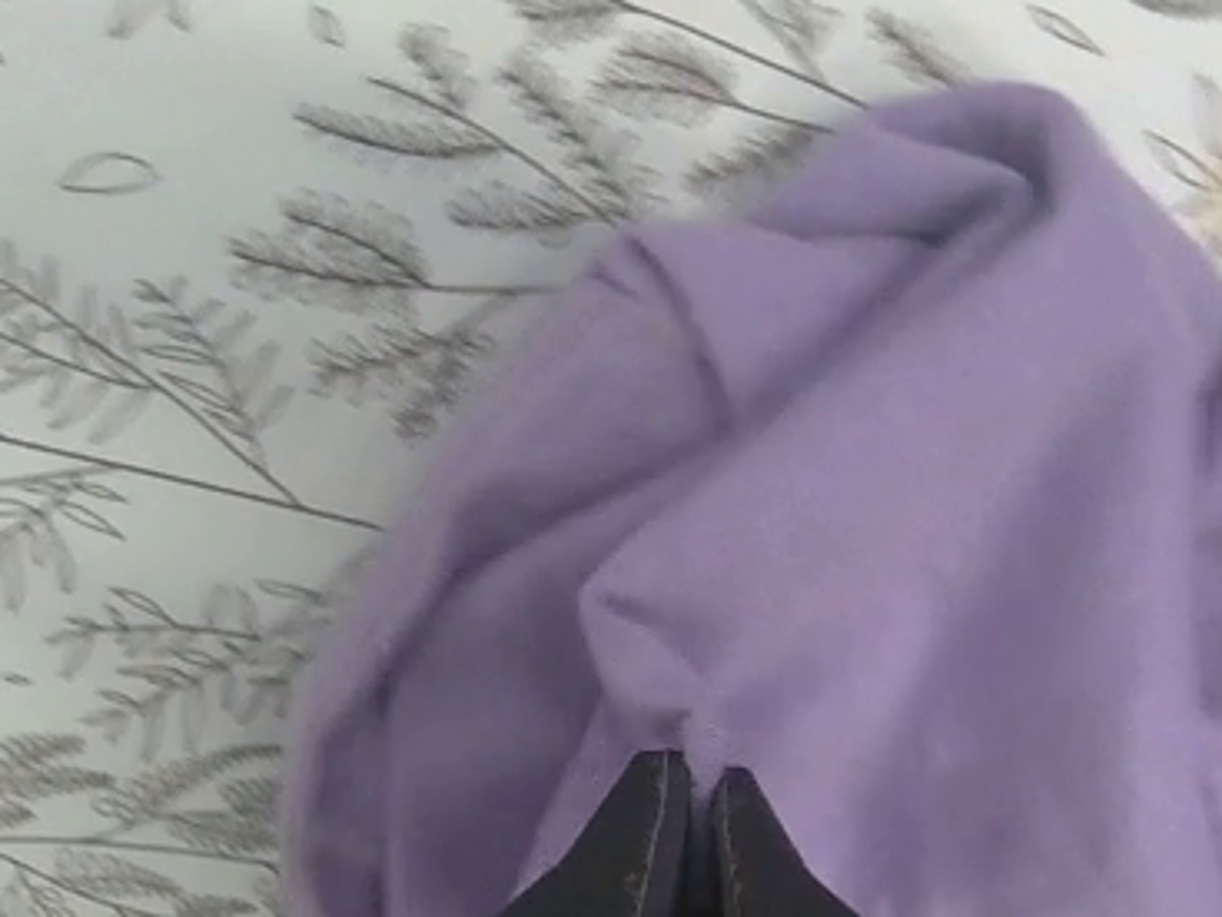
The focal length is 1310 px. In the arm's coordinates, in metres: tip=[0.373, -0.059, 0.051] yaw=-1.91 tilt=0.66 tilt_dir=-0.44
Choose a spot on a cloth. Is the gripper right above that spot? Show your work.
Cloth: at (1170, 689)
Where the gripper would land: (676, 706)
Offset right in the picture ≈ 0.058 m
Offset up in the picture ≈ 0.010 m
Picture right, in the arm's axes = (cos(yaw), sin(yaw)) = (cos(-1.91), sin(-1.91)) = (-0.333, -0.943)
Picture up, in the arm's axes = (-sin(yaw), cos(yaw)) = (0.943, -0.333)
Move = offset right * picture right + offset up * picture up = 0.058 * (-0.333, -0.943) + 0.010 * (0.943, -0.333) = (-0.010, -0.058) m
Goal = tip + move = (0.373, -0.059) + (-0.010, -0.058) = (0.363, -0.117) m
Length of the move = sqrt((-0.010)^2 + (-0.058)^2) = 0.059 m
Lined up (within 0.02 m)? 0.059 >= 0.02, so no
